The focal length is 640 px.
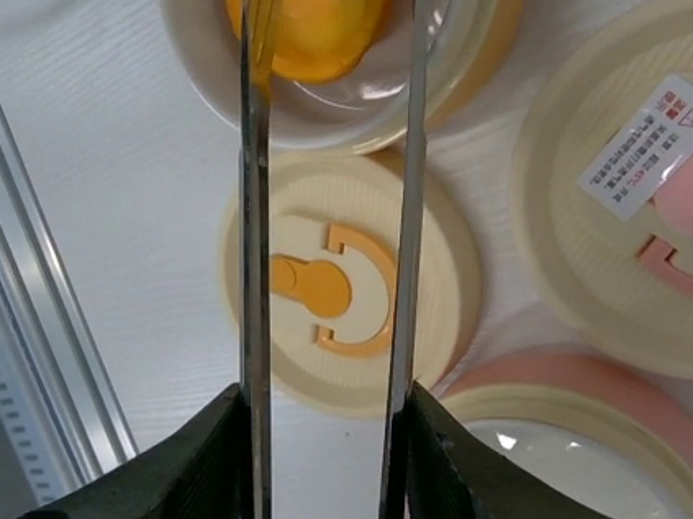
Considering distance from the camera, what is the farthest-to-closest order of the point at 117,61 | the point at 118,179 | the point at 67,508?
the point at 118,179 > the point at 117,61 > the point at 67,508

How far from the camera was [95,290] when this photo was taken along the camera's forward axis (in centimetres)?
36.2

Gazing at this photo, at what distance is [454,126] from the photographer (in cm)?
23.6

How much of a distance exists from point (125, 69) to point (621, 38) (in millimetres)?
220

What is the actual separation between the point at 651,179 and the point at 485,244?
65 millimetres

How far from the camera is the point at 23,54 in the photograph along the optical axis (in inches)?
13.39

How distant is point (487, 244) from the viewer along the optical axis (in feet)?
0.792

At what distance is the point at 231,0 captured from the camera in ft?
0.757

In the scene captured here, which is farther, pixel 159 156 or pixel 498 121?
pixel 159 156

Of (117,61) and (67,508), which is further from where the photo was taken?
(117,61)

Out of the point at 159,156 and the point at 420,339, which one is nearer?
the point at 420,339

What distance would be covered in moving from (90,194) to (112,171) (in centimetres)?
2.3

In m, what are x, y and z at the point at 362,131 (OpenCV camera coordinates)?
(0.005, -0.038, 0.195)

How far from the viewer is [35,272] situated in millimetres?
384

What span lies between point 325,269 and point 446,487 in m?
0.175

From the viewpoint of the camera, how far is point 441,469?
0.302 ft

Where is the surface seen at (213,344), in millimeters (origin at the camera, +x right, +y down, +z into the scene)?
(-68, 44, 326)

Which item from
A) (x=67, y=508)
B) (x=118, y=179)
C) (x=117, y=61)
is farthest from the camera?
(x=118, y=179)

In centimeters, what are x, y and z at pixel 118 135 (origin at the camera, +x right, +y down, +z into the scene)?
(-11.3, -6.1, 32.1)

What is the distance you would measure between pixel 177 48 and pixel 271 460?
20.7 centimetres

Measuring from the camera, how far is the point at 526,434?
19.0 centimetres

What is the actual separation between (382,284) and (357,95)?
70 millimetres

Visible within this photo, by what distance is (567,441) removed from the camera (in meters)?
0.184
